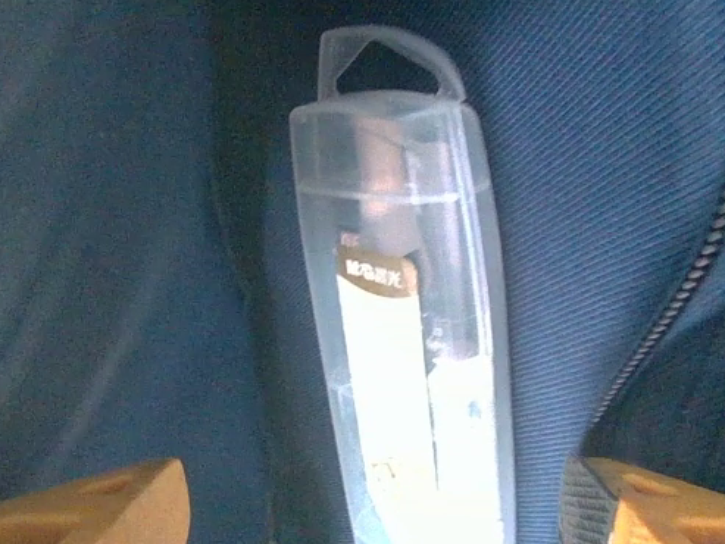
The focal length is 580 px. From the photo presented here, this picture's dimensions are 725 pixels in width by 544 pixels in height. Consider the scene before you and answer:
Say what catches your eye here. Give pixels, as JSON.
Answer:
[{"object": "bag", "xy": [83, 221]}, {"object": "clear plastic case", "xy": [406, 368]}]

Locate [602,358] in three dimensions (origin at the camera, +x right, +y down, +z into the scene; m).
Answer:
(0.044, 0.016, 0.105)

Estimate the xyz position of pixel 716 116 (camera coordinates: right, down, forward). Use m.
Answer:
(0.048, -0.021, 0.076)

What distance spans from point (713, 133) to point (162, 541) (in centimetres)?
9.7

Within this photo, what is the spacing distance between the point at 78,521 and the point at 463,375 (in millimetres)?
74

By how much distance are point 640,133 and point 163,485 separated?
0.088 metres

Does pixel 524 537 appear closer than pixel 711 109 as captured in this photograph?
No

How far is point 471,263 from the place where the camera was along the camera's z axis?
11.1 cm

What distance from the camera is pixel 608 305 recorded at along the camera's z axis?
3.99 inches

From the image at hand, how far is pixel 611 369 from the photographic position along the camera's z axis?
10.4 cm

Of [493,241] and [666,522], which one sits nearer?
[666,522]

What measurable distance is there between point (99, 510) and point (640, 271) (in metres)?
0.088

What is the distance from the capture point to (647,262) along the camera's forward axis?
93 millimetres

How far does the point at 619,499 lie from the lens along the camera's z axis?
0.074 m

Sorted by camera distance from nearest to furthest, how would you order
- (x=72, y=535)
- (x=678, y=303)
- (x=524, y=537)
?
(x=72, y=535)
(x=678, y=303)
(x=524, y=537)

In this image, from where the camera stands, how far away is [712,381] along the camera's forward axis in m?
0.090

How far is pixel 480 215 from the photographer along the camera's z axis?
0.109 m

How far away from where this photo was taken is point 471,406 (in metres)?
0.120
